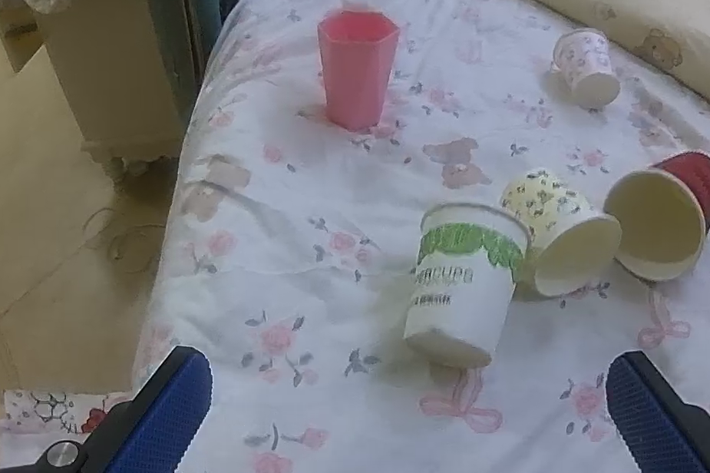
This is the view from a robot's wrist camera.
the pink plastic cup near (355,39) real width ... 0.058 m.
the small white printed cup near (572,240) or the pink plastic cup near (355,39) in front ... The small white printed cup.
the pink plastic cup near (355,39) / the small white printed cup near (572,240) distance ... 0.250 m.
